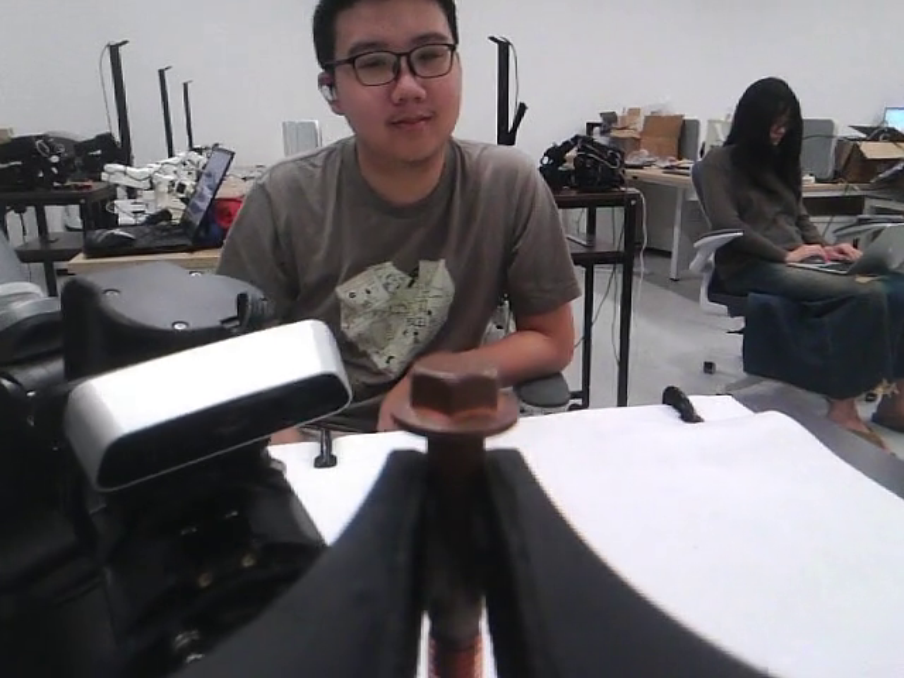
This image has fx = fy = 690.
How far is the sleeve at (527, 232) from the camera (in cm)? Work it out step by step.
True size ≈ 15.5 cm
Edges: (516, 190), (549, 311)
Size in pixels = √((549 - 516)² + (311 - 190)²) = 125 px
Distance from the camera = focal length · true size / size in pixels = 690 · 15.5 / 125 = 85.6 cm
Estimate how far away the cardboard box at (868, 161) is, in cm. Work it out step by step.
True size ≈ 20.0 cm
Edges: (867, 182), (870, 141)
Size in pixels = √((870 - 867)² + (182 - 141)²) = 41 px
Distance from the camera = focal length · true size / size in pixels = 690 · 20.0 / 41 = 336.6 cm
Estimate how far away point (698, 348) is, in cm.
321.5
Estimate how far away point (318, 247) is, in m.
0.78
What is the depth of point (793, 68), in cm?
430.7
